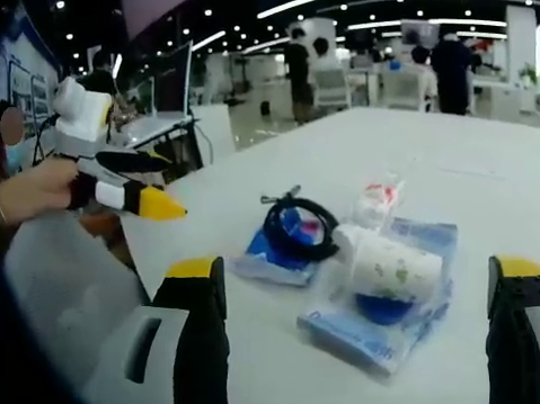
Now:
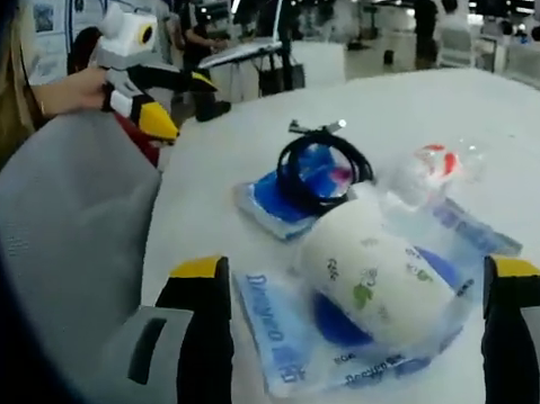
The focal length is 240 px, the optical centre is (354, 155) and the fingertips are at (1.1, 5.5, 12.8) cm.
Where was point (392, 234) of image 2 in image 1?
[394, 242]
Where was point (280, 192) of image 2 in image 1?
[282, 253]
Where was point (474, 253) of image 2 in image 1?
[430, 241]
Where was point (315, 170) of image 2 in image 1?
[292, 229]
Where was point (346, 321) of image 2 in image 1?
[391, 302]
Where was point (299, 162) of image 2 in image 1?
[282, 226]
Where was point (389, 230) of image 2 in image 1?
[391, 241]
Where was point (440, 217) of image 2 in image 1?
[397, 230]
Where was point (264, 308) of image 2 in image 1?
[335, 328]
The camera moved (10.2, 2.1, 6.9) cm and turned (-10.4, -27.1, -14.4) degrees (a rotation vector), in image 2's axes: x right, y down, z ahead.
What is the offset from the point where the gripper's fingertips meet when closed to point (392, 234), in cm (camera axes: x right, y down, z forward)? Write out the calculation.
Match in image 1: (394, 242)
Lens distortion: small
Corrected for the turn = (394, 242) rotated by (10.4, 27.1, 14.4) degrees = (501, 230)
Disparity in x = 501 − 392 = 109 px
Pixels from centre = 501 − 354 = 147 px
Depth = (focal length × move right − pixels from centre × move ahead) ÷ disparity = (240 × 10.2 − 147 × 6.9) ÷ 109 = (2448 − 1014.3) ÷ 109 = 1433.7 ÷ 109 = 13.2 cm
Right of the camera ≈ 2.2 cm
Down from the camera ≈ 4.6 cm
Offset = (right, down, depth) − fingertips = (2.2, 4.6, 13.2) − (1.1, 5.5, 12.8) = (1.1, -0.9, 0.4) cm
Between the fingers? yes
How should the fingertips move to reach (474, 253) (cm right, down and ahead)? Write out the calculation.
Match in image 1: (430, 241)
Lens distortion: too large to triangulate
Estimated depth ≈ 17.3 cm
Right of the camera ≈ 10.2 cm
Down from the camera ≈ 8.3 cm
Offset = (right, down, depth) − fingertips = (10.2, 8.3, 17.3) − (1.1, 5.5, 12.8) = (9.1, 2.8, 4.5) cm
Between the fingers? no
